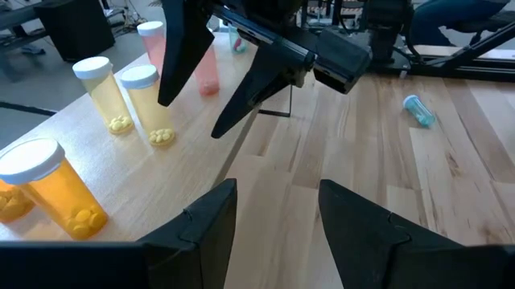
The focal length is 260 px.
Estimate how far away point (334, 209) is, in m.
0.091
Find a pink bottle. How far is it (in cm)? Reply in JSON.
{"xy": [150, 29], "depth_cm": 26.3}
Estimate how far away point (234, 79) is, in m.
0.294
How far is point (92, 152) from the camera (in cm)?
21.3
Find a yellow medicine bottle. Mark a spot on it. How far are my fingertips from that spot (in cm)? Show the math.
Where the fingertips would meet: pixel (283, 192), depth ≈ 11.0 cm
Yellow medicine bottle: pixel (92, 68), depth ≈ 19.2 cm
Forward = object depth − fingertip depth = 19.2 − 11.0 = 8.2 cm
Right of the fingertips ≈ -13.4 cm
Down from the fingertips ≈ -7.7 cm
Total distance = √(forward² + right² + down²) = √(8.2² + (-13.4)² + (-7.7)²) = 17.5 cm
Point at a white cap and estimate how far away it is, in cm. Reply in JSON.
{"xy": [29, 161], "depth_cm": 11.9}
